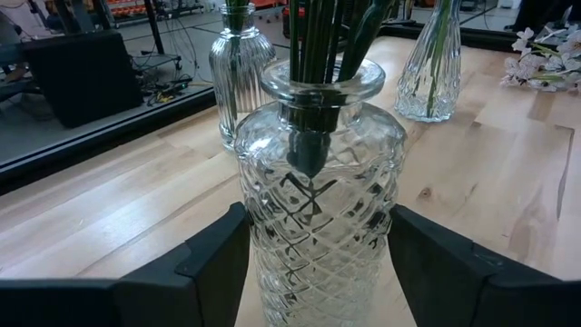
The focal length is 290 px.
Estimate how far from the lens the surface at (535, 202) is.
22.4 centimeters
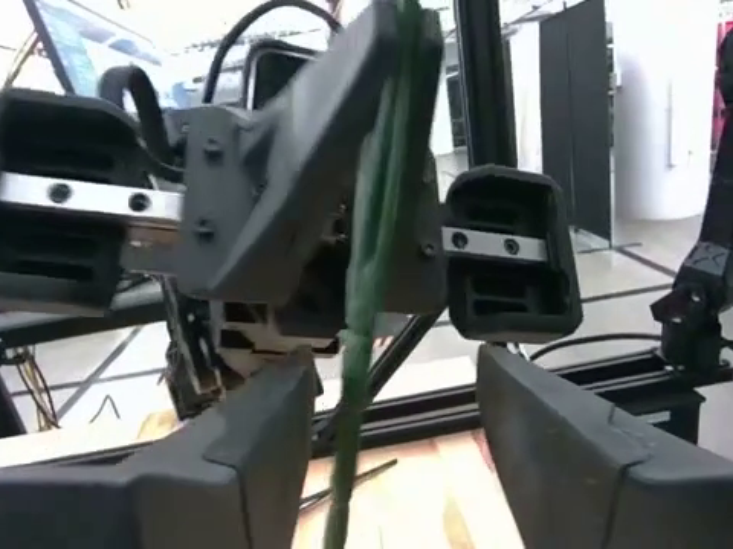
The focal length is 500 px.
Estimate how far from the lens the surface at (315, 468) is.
57.0 centimeters
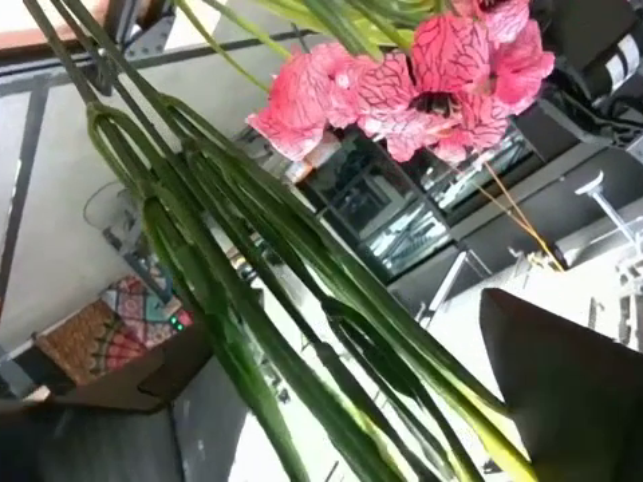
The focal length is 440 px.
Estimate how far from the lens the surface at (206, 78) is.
257.6 centimeters
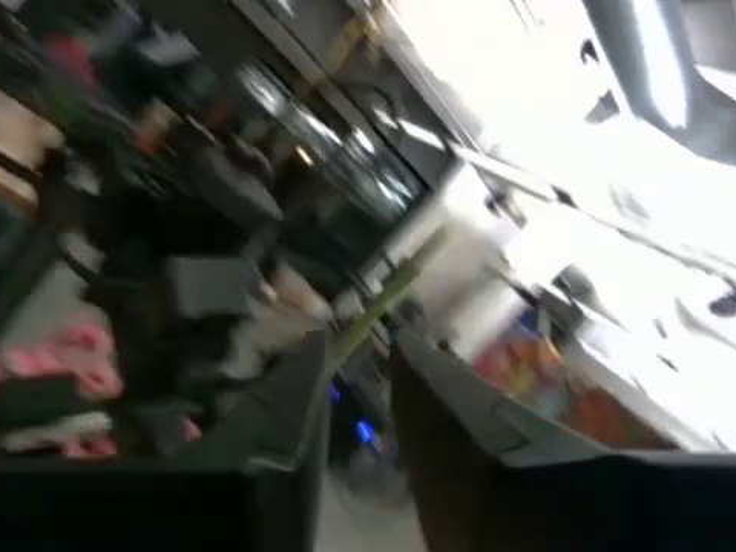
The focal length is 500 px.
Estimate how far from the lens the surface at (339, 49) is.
456.8 centimeters
